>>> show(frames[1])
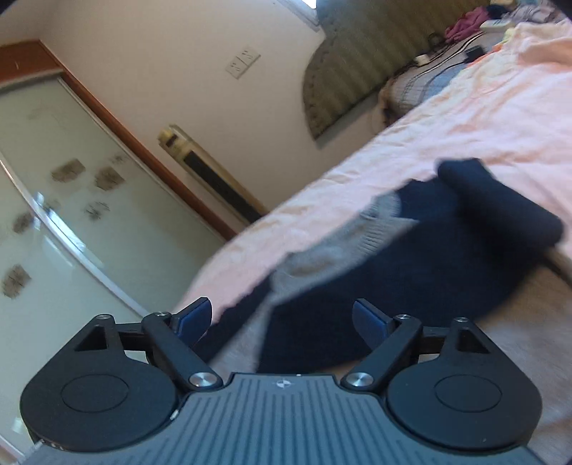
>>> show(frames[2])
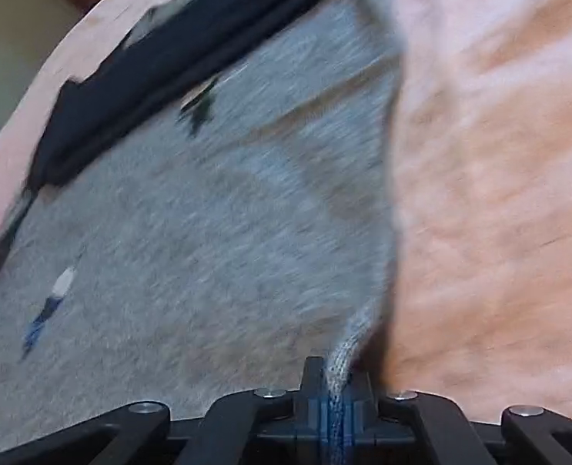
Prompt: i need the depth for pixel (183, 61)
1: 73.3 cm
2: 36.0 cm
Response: 2

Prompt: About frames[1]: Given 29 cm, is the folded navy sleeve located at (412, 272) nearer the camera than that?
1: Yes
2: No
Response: 1

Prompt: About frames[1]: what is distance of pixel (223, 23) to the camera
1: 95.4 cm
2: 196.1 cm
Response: 1

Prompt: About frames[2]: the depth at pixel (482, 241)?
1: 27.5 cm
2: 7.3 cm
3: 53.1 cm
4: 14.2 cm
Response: 4

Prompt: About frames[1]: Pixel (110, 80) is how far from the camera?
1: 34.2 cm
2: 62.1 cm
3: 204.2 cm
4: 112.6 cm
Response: 4

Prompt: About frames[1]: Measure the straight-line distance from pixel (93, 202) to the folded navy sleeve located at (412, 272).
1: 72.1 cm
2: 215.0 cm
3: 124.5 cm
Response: 3

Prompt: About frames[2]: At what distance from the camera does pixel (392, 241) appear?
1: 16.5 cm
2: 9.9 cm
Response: 1

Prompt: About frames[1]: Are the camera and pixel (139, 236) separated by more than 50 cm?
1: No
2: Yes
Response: 2

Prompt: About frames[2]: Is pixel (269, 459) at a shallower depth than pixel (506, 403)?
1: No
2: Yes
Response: 2

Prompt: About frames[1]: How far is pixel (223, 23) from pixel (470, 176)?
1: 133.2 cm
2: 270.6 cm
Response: 1

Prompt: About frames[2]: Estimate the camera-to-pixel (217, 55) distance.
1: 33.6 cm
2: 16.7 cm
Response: 1

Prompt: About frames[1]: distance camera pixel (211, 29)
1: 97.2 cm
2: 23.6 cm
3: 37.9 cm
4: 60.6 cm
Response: 1

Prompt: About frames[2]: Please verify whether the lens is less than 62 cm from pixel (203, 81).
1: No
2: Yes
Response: 2

